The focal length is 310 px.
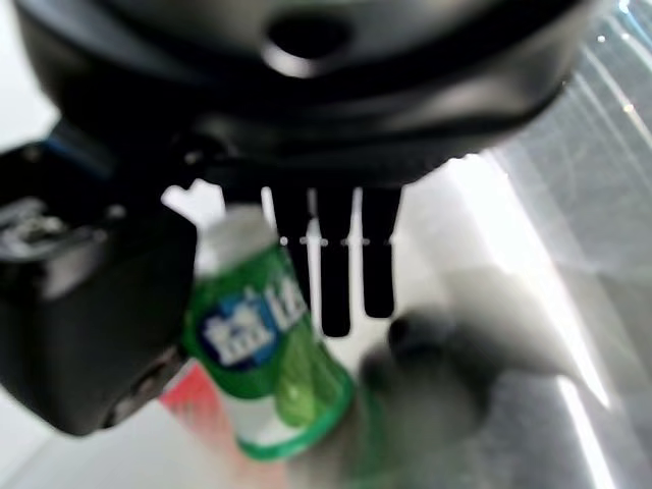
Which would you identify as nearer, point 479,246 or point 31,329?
point 31,329

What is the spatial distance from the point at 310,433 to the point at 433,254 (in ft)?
0.361

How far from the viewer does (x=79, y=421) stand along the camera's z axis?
75mm

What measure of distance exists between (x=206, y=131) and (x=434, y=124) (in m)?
0.046

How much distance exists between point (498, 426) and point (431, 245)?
9.0 cm

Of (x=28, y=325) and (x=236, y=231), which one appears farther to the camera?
(x=236, y=231)

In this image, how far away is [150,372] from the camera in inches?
3.14

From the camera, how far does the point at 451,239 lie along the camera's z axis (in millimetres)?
169

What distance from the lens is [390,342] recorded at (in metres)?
0.129

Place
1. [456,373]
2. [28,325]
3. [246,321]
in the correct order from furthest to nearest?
1. [456,373]
2. [246,321]
3. [28,325]

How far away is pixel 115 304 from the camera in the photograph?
69 mm

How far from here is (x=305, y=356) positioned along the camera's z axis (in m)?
0.101

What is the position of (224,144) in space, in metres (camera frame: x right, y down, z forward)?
(-0.020, -0.022, 0.061)

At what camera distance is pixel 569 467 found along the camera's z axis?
0.106 metres

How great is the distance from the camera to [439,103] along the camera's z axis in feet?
0.199

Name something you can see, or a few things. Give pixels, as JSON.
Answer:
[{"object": "green bottle", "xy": [271, 345]}]

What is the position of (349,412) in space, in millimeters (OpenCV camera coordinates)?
(9, 58, 114)

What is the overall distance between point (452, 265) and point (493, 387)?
0.198 feet
